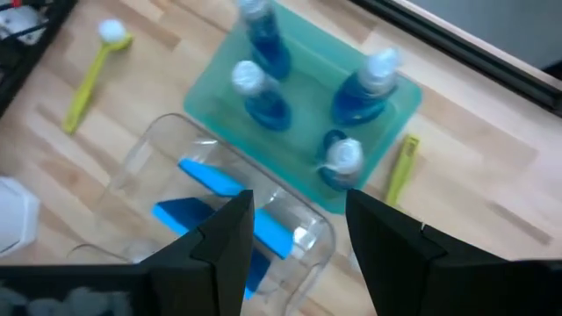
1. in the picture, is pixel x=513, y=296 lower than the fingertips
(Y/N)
Y
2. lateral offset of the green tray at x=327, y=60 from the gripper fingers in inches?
2.3 inches right
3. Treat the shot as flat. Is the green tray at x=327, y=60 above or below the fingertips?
above
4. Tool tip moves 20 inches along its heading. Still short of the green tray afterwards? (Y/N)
N
